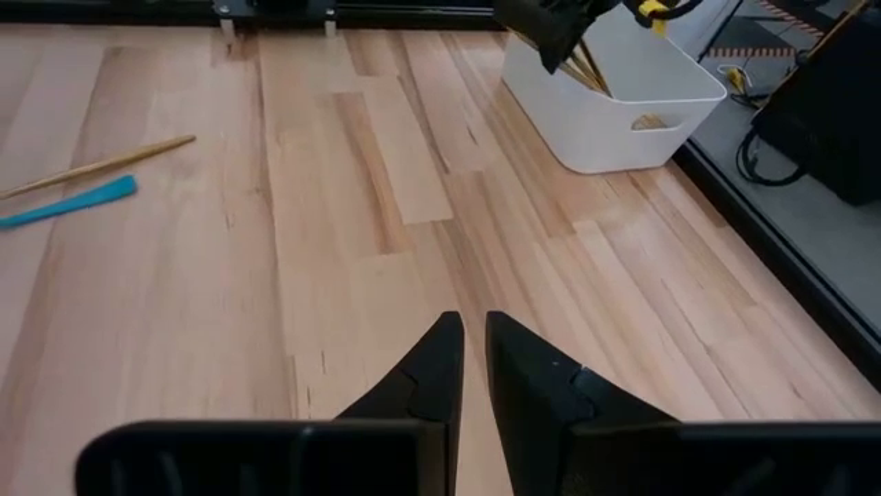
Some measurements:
* **tool-frame planar end effector move to the white bin at 662,87:** 20 cm to the right and 5 cm up.
* **the blue-handled utensil at 120,188 distance (gripper tips):** 32 cm.
* **the white bin at 662,87 ahead of fingertips along the tool axis:** 35 cm.
